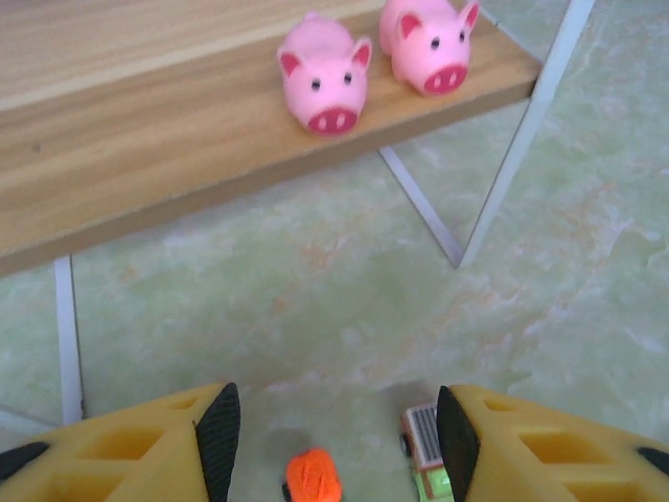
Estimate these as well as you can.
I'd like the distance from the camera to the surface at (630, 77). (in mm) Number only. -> 416
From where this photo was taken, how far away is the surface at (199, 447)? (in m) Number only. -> 0.069
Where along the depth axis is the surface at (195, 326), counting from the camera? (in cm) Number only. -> 28.9
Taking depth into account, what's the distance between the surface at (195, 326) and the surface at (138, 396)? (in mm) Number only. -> 56
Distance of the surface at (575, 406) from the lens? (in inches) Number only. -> 9.9
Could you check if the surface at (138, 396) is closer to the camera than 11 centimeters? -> no
